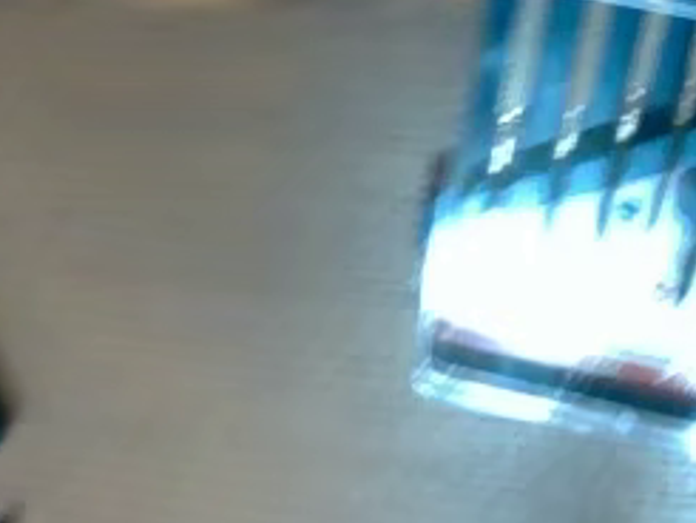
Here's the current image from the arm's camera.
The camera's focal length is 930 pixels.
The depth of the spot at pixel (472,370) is 20.2 centimetres.
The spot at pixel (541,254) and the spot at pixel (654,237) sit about 2.3 centimetres from each other.
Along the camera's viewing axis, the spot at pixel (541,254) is 18.3 centimetres out.
